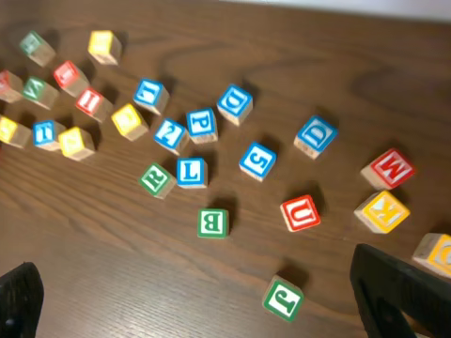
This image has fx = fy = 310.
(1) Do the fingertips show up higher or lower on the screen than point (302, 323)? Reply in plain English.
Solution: In the picture, the fingertips appear higher than point (302, 323).
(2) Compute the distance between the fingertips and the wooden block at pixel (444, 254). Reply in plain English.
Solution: From the end effector fingertips to the wooden block at pixel (444, 254) it is 29.6 cm.
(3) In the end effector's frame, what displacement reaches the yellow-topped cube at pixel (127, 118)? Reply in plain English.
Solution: In gripper coordinates, the offset from the fingertips to the yellow-topped cube at pixel (127, 118) is 7.3 cm left, 2.9 cm down and 29.1 cm forward.
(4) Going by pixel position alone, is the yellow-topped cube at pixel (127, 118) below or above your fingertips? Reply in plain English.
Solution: In the frame, the yellow-topped cube at pixel (127, 118) is above the fingertips.
